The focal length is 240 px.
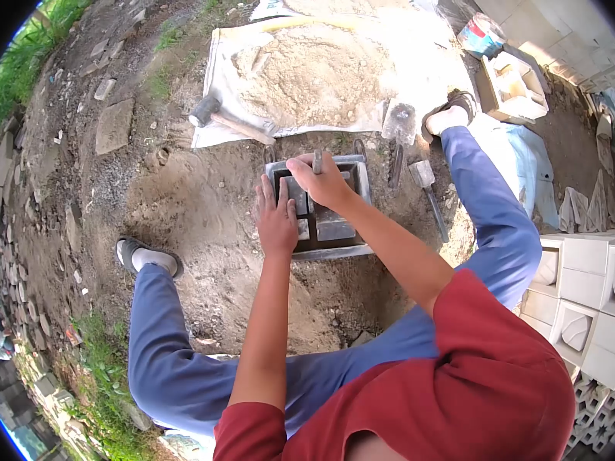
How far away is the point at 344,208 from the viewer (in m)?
0.381

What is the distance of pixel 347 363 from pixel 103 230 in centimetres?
93.8

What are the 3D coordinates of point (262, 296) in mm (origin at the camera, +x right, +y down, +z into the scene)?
(-83, 119, 416)

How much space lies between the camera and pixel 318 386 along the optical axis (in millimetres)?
382

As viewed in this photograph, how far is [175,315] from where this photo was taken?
18.50 inches

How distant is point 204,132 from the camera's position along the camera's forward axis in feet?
2.161

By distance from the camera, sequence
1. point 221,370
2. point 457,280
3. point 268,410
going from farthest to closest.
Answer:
point 221,370 > point 457,280 > point 268,410

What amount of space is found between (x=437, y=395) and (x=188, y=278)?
747mm

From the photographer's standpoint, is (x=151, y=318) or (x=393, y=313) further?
(x=393, y=313)

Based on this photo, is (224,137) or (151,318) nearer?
(151,318)

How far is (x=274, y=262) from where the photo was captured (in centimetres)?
48.0

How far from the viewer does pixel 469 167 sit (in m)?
0.500

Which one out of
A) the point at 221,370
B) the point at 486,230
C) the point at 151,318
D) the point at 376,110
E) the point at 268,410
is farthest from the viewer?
the point at 376,110

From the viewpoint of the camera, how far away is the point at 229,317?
2.283 feet

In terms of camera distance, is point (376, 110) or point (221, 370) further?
point (376, 110)

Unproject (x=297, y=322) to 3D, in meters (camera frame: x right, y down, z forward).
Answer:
(-0.031, 0.281, 0.685)

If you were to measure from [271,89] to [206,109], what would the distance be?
0.681 feet

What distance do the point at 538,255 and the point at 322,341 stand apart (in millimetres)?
651

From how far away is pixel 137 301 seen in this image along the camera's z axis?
0.426 m

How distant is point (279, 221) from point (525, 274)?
1.848ft

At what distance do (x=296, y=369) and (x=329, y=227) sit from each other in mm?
319

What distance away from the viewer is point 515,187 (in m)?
0.654

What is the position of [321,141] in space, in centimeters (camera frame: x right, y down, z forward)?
(4.1, -26.6, 67.1)
